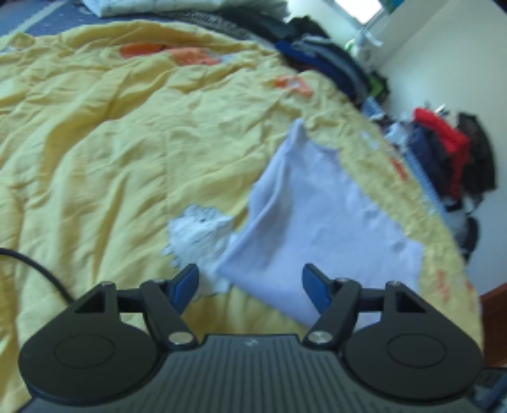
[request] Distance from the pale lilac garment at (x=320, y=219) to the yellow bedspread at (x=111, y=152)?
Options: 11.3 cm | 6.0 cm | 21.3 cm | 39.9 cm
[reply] 21.3 cm
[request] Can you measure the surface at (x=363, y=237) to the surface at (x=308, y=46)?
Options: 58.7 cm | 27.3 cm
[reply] 58.7 cm
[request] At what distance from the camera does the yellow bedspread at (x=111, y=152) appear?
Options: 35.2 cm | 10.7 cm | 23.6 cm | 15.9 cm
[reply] 15.9 cm
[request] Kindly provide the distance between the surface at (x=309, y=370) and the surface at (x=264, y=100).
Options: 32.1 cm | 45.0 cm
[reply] 32.1 cm
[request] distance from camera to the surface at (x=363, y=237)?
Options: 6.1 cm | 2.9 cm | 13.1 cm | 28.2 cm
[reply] 28.2 cm
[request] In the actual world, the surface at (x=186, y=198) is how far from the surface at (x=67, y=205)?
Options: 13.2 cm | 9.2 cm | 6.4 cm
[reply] 9.2 cm
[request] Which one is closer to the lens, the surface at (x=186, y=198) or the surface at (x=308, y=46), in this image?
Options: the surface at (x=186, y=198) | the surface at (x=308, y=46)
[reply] the surface at (x=186, y=198)
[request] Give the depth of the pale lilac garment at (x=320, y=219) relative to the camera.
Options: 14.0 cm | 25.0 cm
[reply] 25.0 cm
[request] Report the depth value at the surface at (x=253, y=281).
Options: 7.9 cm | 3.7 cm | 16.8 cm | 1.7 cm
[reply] 16.8 cm
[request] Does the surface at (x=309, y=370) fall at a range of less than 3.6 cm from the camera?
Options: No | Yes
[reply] No
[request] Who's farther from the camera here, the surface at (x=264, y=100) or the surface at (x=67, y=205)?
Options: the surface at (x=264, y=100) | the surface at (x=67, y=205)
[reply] the surface at (x=264, y=100)
